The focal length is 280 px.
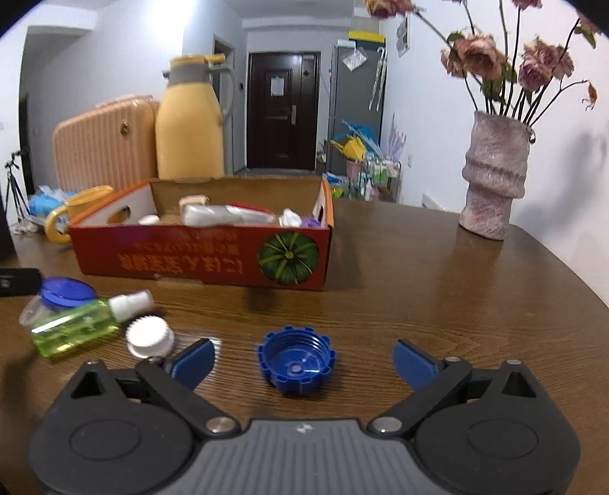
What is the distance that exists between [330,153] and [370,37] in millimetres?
1454

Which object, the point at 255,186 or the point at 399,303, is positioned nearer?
the point at 399,303

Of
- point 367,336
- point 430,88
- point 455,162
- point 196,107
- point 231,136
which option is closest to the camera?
point 367,336

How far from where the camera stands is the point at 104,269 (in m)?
0.286

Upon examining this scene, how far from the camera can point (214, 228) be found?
25.3 centimetres

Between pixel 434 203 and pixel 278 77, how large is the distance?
391.7cm

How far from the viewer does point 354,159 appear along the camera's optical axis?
2420 millimetres

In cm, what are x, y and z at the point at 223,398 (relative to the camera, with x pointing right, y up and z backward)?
(-5.6, -8.4, -17.5)

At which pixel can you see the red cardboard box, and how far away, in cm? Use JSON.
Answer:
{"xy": [198, 259], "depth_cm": 27.3}

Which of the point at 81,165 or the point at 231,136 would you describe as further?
the point at 231,136

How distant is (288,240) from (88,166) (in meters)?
0.545

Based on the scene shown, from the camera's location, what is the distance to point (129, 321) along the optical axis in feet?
0.754

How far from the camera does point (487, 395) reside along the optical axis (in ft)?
0.200

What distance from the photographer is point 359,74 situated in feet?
7.630

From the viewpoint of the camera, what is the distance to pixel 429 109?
1.264 metres

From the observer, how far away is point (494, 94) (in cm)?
32.5

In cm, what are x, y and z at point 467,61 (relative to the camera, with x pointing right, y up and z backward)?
(21.7, 28.8, -25.1)

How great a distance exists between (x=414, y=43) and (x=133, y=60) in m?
2.647
